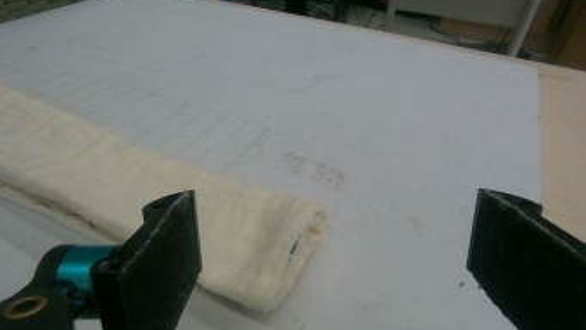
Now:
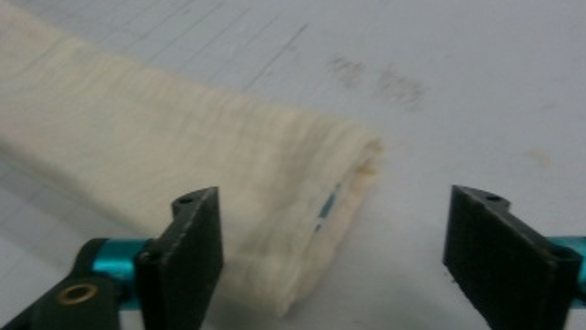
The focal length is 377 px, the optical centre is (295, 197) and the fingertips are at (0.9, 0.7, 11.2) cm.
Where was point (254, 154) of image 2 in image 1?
[243, 218]
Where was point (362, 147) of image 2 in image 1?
[313, 214]
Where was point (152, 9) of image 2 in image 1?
[154, 111]
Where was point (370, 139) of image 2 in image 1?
[318, 209]
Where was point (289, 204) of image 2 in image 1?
[270, 247]
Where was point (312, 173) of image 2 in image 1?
[283, 229]
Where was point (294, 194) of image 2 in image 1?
[273, 242]
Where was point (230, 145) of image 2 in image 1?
[227, 213]
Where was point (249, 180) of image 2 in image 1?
[241, 235]
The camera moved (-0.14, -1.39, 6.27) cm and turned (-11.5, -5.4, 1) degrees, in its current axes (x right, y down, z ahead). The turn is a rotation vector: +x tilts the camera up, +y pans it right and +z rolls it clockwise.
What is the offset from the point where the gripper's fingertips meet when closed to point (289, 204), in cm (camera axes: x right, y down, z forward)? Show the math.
Same point in image 1: (270, 247)
Lens distortion: small
Corrected for the turn = (270, 247) rotated by (11.5, 5.4, -1) degrees = (306, 171)
Parallax in y = 171 − 204 = -33 px
Pixels from centre = 171 − 197 = -26 px
Depth = (focal length × move down − pixels from centre × move ahead) ÷ parallax = (377 × (-1.39) − (-26) × 6.27) ÷ (-33) = (-524.03 − (-163.02)) ÷ (-33) = -361.01 ÷ (-33) = 10.9 cm
Right of the camera = (x − centre x) × depth ÷ focal length = (289 − 295) × 10.9 ÷ 377 = -0.2 cm
Down from the camera = (y − centre y) × depth ÷ focal length = (204 − 197) × 10.9 ÷ 377 = 0.2 cm
Offset = (right, down, depth) − fingertips = (-0.2, 0.2, 10.9) − (0.9, 0.7, 11.2) = (-1.1, -0.5, -0.3) cm
Would closing now pinch that exact spot? yes
